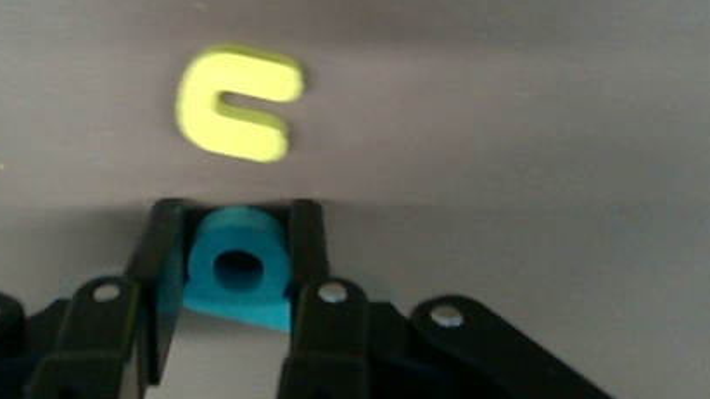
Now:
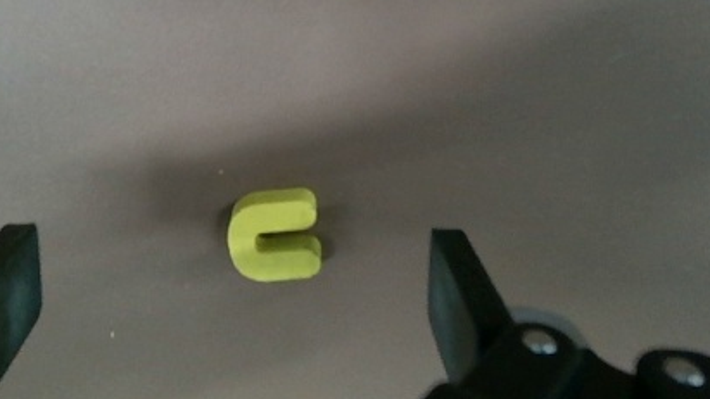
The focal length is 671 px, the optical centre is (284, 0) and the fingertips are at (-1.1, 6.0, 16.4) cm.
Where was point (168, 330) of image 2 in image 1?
[70, 178]
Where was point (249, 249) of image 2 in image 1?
[203, 105]
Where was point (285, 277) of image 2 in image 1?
[236, 153]
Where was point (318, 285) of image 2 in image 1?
[266, 177]
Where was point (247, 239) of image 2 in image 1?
[204, 92]
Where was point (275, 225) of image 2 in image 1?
[243, 86]
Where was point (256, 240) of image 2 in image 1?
[214, 97]
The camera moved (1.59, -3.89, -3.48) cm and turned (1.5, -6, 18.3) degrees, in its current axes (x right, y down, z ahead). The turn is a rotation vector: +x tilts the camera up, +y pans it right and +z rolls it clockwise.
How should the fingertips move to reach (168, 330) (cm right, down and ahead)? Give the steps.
Same point in image 1: (70, 178)
Lens distortion: small
With the camera's turn undone = (70, 178) rotated by (-1.5, 6, -18.3) degrees = (210, 239)
Disparity in y = 239 - 330 = -91 px
Pixels from centre = 239 - 0 = 239 px
Depth = (focal length · move down - pixels from centre · move ahead) / disparity = (671 · (-3.89) - 239 · (-3.48)) / (-91) = (-2610.19 - (-831.72)) / (-91) = -1778.47 / (-91) = 19.5 cm
Right of the camera = (x - centre x) · depth / focal length = (168 - 284) · 19.5 / 671 = -3.4 cm
Down from the camera = (y - centre y) · depth / focal length = (330 - 0) · 19.5 / 671 = 9.6 cm
Offset = (right, down, depth) - fingertips = (-3.4, 9.6, 19.5) - (-1.1, 6.0, 16.4) = (-2.3, 3.6, 3.1) cm
Between the fingers? no
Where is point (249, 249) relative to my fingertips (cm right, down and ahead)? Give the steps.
Same point in image 1: (203, 105)
Lens distortion: small
With the camera's turn undone = (203, 105) rotated by (-1.5, 6, -18.3) degrees = (312, 131)
Disparity in y = 131 - 249 = -118 px
Pixels from centre = 131 - 0 = 131 px
Depth = (focal length · move down - pixels from centre · move ahead) / disparity = (671 · (-3.89) - 131 · (-3.48)) / (-118) = (-2610.19 - (-455.88)) / (-118) = -2154.31 / (-118) = 18.3 cm
Right of the camera = (x - centre x) · depth / focal length = (249 - 284) · 18.3 / 671 = -1.0 cm
Down from the camera = (y - centre y) · depth / focal length = (249 - 0) · 18.3 / 671 = 6.8 cm
Offset = (right, down, depth) - fingertips = (-1.0, 6.8, 18.3) - (-1.1, 6.0, 16.4) = (0.1, 0.8, 1.9) cm
Between the fingers? no
